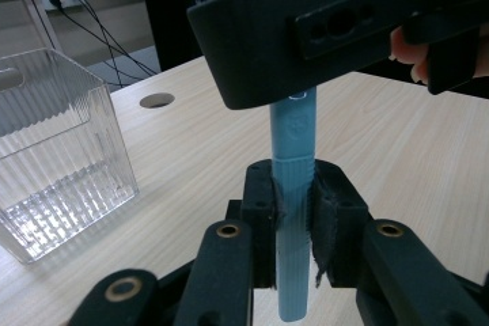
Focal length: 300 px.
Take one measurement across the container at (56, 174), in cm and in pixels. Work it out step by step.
Actual size: about 14.9 cm
Edge pixels: (13, 56), (68, 238)
Size in pixels = sqrt((68 - 13)^2 + (238 - 56)^2) = 190 px
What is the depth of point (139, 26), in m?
1.610
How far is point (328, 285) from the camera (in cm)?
19.6
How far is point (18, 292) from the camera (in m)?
0.196
